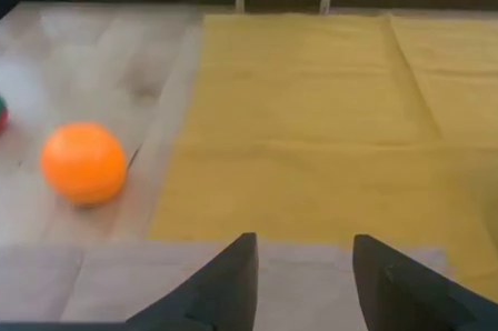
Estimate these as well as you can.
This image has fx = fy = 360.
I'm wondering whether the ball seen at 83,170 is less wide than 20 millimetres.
no
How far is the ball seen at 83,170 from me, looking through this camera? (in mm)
approx. 231 millimetres
